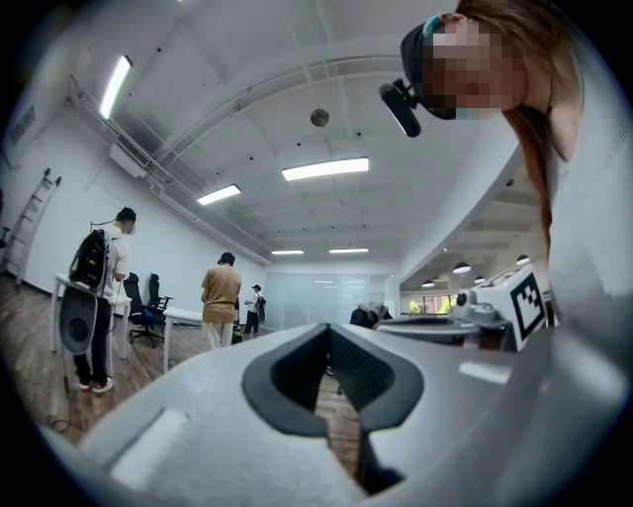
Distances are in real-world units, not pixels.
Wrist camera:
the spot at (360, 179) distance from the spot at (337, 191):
1.7ft
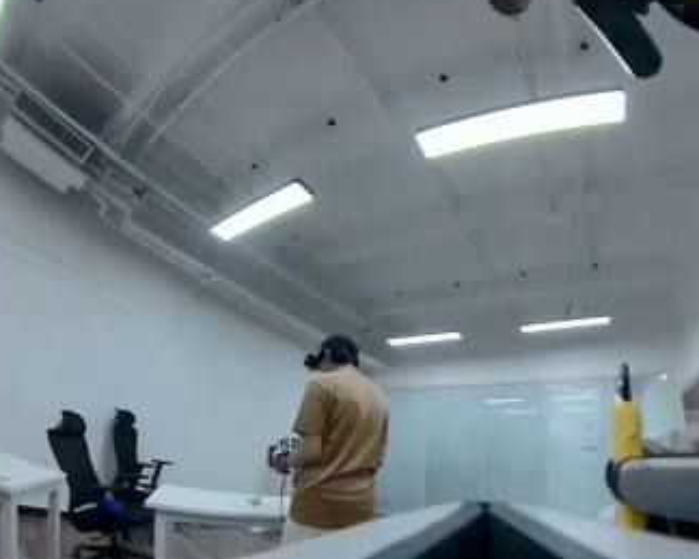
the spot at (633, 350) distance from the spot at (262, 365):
16.6ft
